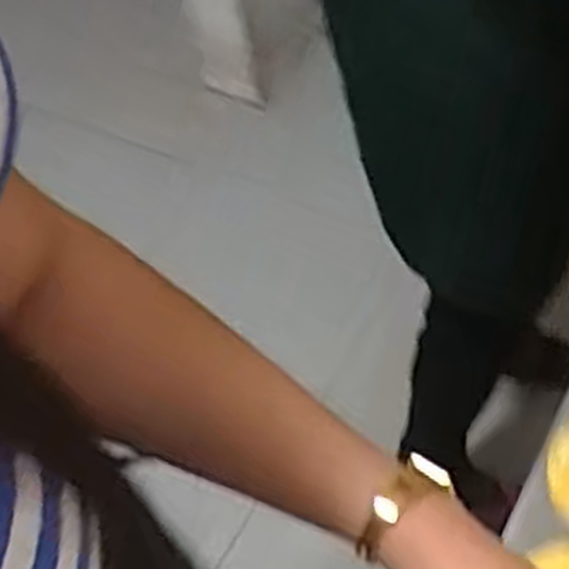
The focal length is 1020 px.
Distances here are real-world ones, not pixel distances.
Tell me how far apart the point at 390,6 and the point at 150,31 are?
45.95 inches

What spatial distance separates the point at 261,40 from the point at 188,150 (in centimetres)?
26.8

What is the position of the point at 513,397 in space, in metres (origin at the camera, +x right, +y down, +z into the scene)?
(0.322, 0.159, 1.412)

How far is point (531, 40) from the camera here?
0.803m

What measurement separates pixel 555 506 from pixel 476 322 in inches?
37.17

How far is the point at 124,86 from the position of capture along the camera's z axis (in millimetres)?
1994

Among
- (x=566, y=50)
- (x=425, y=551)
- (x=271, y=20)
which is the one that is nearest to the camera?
(x=425, y=551)

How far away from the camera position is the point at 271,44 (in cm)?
177.1

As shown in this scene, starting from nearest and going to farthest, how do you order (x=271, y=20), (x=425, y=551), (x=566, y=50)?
(x=425, y=551)
(x=566, y=50)
(x=271, y=20)

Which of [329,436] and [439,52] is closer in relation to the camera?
[329,436]

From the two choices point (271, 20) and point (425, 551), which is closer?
point (425, 551)

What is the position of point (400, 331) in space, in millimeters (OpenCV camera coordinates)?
(208, 84, 1831)

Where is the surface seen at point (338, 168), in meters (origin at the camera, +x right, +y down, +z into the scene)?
(0.095, -0.197, 1.778)

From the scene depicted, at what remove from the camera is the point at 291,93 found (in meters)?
1.773

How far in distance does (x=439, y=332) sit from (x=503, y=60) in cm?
73.3

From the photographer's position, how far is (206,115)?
6.216ft

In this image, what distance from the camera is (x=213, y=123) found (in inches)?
74.44

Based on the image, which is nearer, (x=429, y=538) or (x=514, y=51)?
(x=429, y=538)

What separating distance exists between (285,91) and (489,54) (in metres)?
0.970

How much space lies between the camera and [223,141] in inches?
73.99

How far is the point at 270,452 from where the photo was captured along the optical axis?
0.426 metres

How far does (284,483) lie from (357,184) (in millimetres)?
1352

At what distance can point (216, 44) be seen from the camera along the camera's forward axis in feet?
6.080
